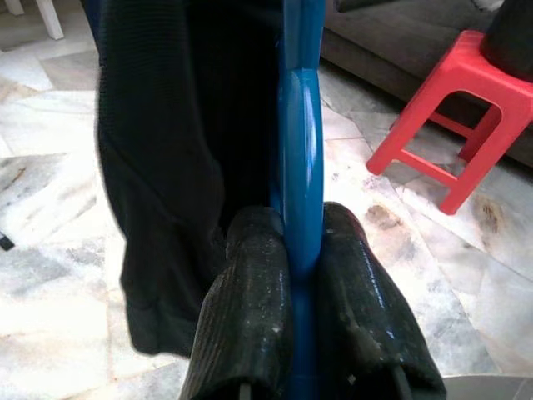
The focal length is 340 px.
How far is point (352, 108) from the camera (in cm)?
137.9
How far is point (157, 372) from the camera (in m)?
0.70
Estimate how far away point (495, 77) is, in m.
0.86
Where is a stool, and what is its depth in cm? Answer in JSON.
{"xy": [463, 70], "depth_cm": 87.9}
